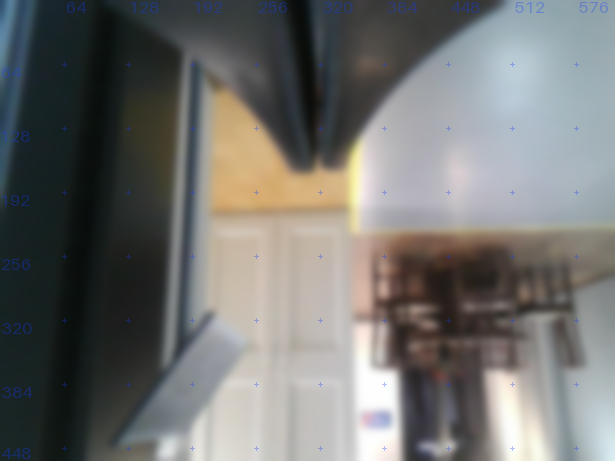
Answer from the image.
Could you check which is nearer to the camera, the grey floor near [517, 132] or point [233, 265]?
The grey floor near [517, 132] is closest.
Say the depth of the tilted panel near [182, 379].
0.69 m, roughly.
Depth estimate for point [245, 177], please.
Its depth is about 2.46 m.
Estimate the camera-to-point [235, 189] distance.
Its depth is about 2.61 m.
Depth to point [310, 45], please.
It's roughly 0.10 m from the lens.
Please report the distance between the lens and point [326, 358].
Around 2.70 m.
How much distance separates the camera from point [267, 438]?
Looks like 2.60 m.
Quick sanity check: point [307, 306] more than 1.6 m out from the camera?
Yep
